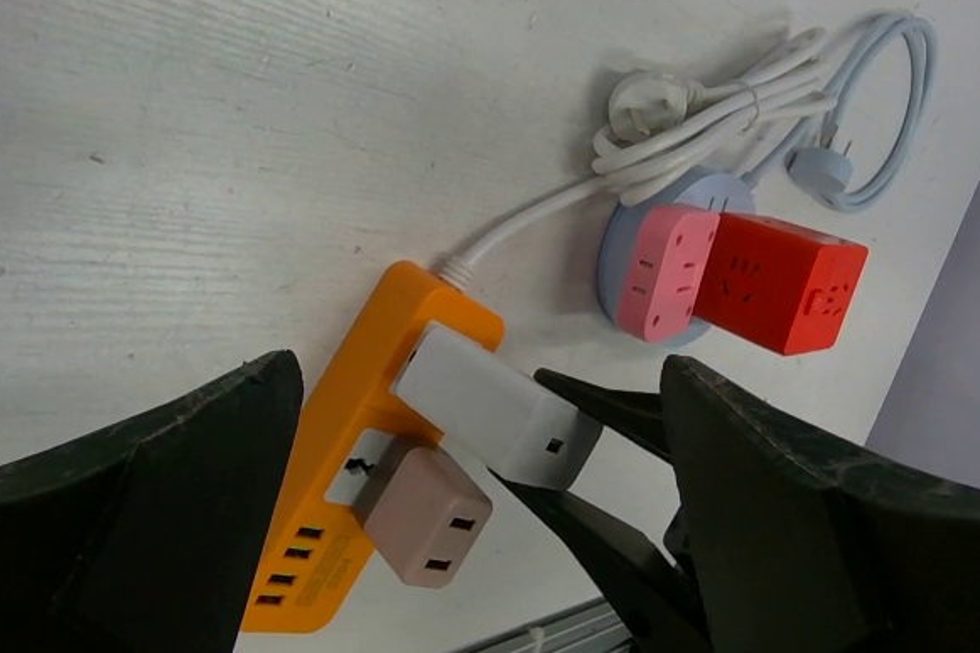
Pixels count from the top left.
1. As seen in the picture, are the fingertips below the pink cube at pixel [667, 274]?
yes
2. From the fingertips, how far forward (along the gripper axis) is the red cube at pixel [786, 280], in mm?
131
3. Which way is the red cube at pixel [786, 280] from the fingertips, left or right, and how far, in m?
right by 0.145
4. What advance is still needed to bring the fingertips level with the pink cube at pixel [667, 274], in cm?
11.9
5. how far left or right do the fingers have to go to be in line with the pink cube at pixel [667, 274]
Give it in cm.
right by 8.0
